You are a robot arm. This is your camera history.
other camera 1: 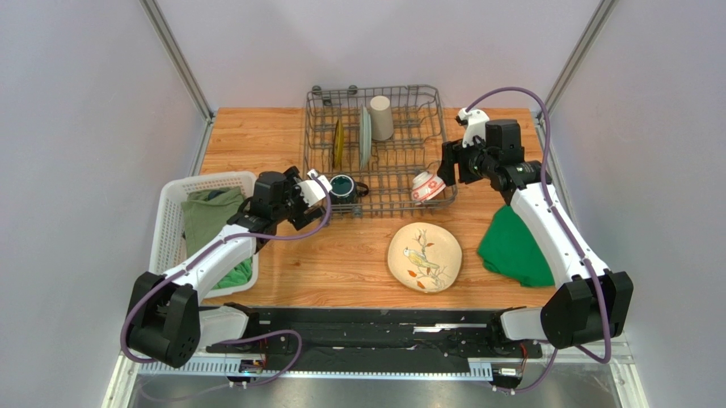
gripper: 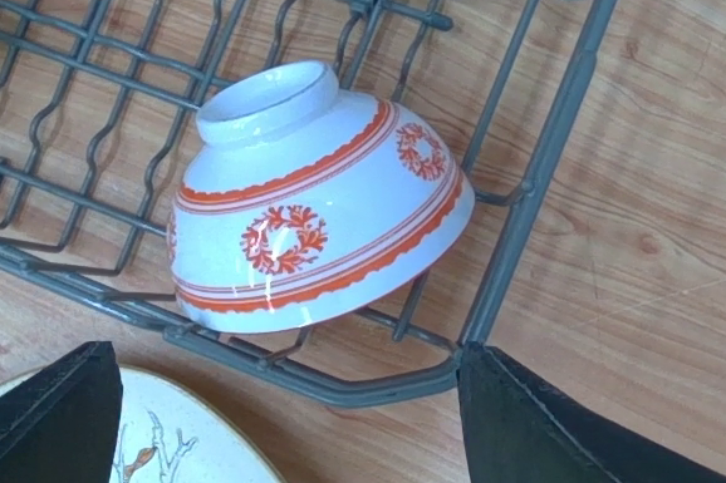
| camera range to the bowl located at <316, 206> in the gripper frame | 25.1 cm. |
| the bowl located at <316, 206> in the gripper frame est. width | 9.9 cm. |
